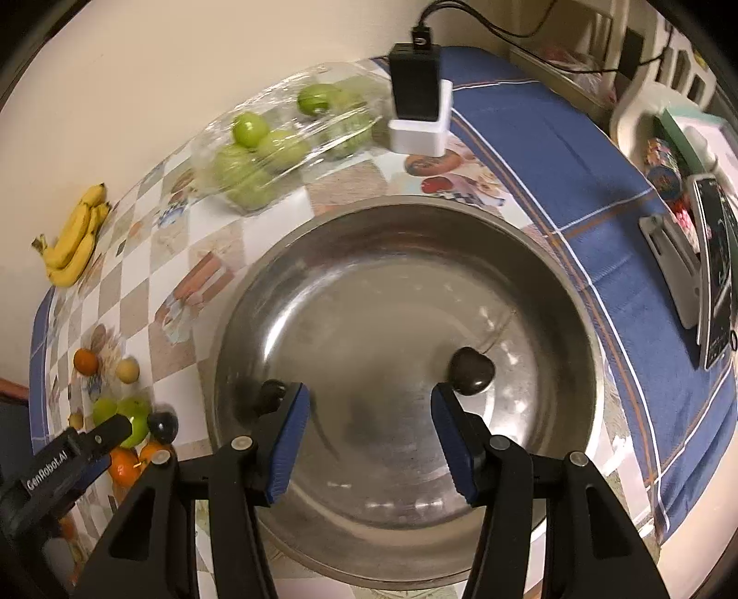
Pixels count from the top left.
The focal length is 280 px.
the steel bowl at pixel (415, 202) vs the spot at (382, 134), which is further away The spot at (382, 134) is the farther one.
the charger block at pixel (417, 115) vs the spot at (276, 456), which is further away The charger block at pixel (417, 115) is the farther one.
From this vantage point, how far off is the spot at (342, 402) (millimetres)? I'd say 169 millimetres.
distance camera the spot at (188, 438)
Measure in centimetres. Estimated at 18.0 centimetres.
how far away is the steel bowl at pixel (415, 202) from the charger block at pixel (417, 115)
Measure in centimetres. Just about 9.9 centimetres.
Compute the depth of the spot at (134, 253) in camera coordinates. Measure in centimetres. Somewhere near 26.2 centimetres.
